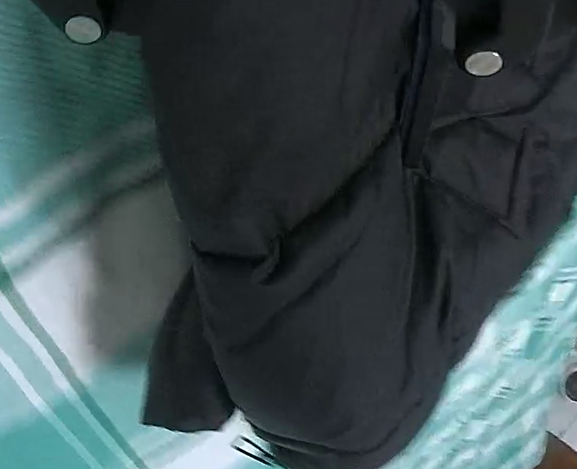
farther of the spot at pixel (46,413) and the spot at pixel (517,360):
The spot at pixel (517,360)
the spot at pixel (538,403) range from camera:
1.26 m
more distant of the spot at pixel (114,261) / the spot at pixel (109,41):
The spot at pixel (114,261)
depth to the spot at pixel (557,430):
1.75 m
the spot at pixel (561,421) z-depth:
1.78 m
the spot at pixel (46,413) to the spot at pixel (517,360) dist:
0.85 m
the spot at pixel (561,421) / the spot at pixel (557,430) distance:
0.05 m
